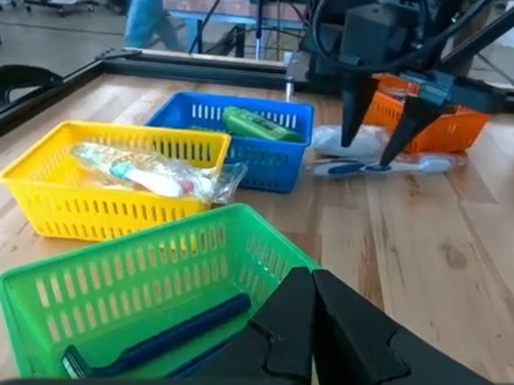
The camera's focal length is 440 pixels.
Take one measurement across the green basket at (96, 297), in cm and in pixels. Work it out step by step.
Actual size ≈ 15.3 cm
Edge pixels: (11, 344), (310, 257)
Size in the image = √((310 − 11)² + (344 − 257)²) = 311 px
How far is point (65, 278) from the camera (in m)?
0.242
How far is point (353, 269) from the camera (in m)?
0.340
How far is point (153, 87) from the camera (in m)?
0.684
